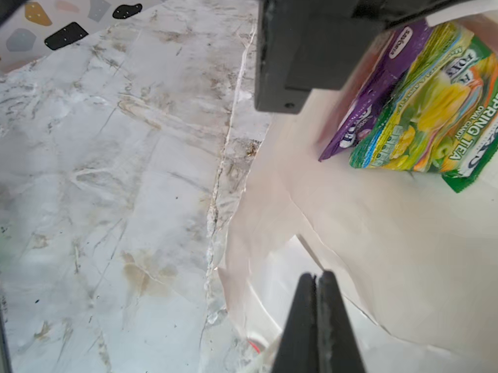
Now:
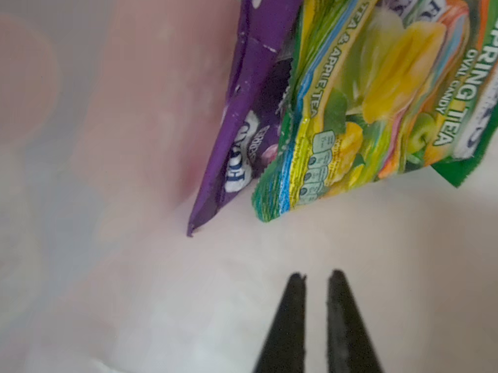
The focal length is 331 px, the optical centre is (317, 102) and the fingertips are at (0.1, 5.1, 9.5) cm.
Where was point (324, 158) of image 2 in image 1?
[394, 139]
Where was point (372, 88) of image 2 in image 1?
[427, 110]
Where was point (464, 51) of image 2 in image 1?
[477, 106]
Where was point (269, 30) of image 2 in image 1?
[395, 68]
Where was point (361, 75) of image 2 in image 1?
[424, 101]
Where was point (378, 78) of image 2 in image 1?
[431, 106]
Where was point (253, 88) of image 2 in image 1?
[377, 95]
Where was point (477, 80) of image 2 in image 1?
[481, 124]
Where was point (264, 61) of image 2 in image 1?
[388, 82]
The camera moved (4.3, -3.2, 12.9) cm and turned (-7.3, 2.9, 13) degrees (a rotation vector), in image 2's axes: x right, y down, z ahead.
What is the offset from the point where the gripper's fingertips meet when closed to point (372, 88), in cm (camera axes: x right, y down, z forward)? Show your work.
Same point in image 1: (427, 110)
Lens distortion: small, but non-square pixels can throw off triangulation
Depth by eye ≈ 13.1 cm
Right of the camera = (x − centre x) × depth ÷ focal length = (372 − 317) × 13.1 ÷ 331 = 2.2 cm
Down from the camera = (y − centre y) × depth ÷ focal length = (88 − 102) × 13.1 ÷ 331 = -0.6 cm
From the fingertips = (right, down, depth) − fingertips = (2.2, -0.6, 13.1) − (0.1, 5.1, 9.5) = (2.1, -5.7, 3.6) cm
Between the fingers? no
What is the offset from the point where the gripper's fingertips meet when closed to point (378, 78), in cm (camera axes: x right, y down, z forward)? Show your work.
Same point in image 1: (431, 106)
Lens distortion: small, but non-square pixels can throw off triangulation
Depth by eye ≈ 13.0 cm
Right of the camera = (x − centre x) × depth ÷ focal length = (378 − 317) × 13.0 ÷ 331 = 2.4 cm
Down from the camera = (y − centre y) × depth ÷ focal length = (78 − 102) × 13.0 ÷ 331 = -0.9 cm
From the fingertips = (right, down, depth) − fingertips = (2.4, -0.9, 13.0) − (0.1, 5.1, 9.5) = (2.3, -6.0, 3.5) cm
Between the fingers? no
